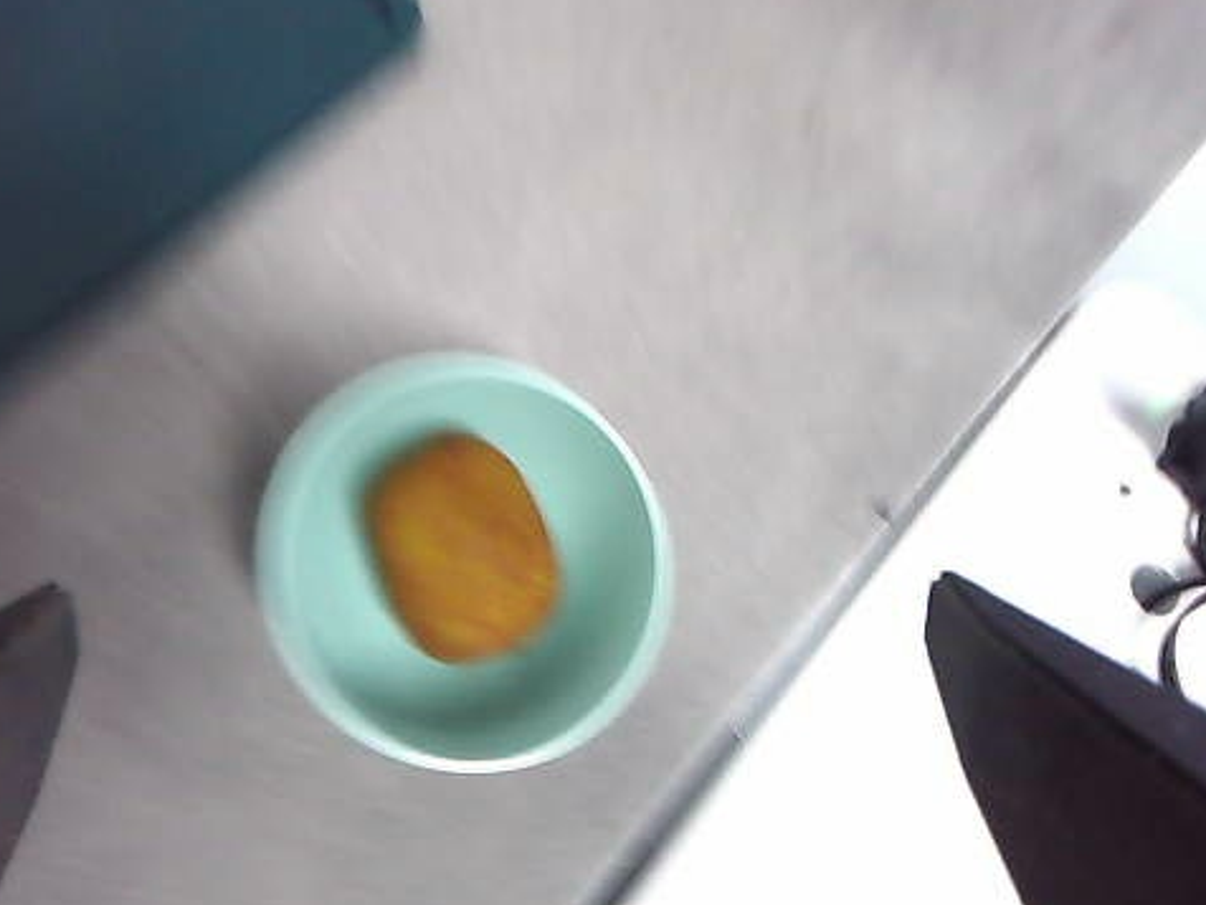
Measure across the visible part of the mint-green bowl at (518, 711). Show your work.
True span ≈ 12.6 cm
Edges: (463, 356), (463, 771)
Span in the image = 771 - 356 = 415 px
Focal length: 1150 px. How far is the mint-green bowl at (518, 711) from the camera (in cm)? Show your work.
Depth = focal length × true span / span in the image = 1150 × 12.6 / 415 = 34.9 cm
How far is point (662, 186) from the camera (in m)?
0.465
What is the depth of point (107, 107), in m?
0.436
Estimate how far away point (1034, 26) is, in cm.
52.4
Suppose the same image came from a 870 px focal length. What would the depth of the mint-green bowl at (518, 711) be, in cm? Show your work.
Depth = focal length × true span / span in the image = 870 × 12.6 / 415 = 26.4 cm
